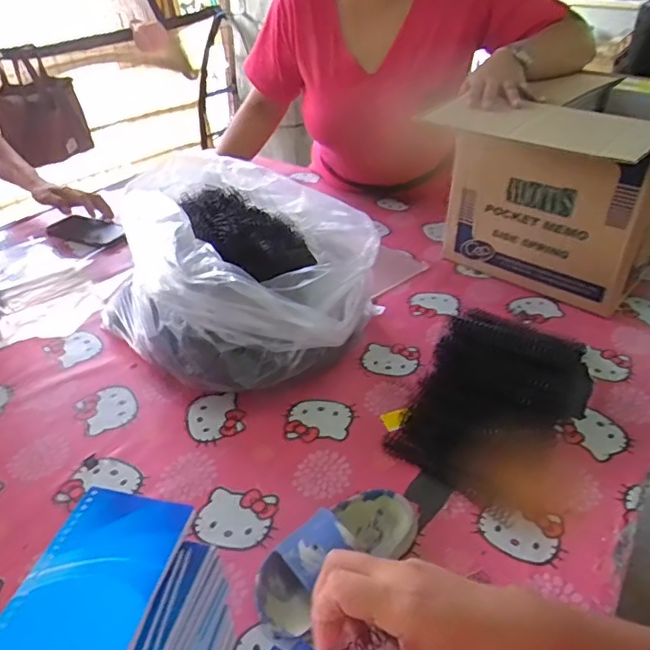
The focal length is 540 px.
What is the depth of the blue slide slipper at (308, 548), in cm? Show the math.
Edge pixels: (259, 617), (406, 498)
True size across the view: about 17.7 cm
Apparent size = sqrt((406 - 259)^2 + (617 - 498)^2) = 189 px
Distance from the camera = focal length * true size / apparent size = 540 * 17.7 / 189 = 50.6 cm
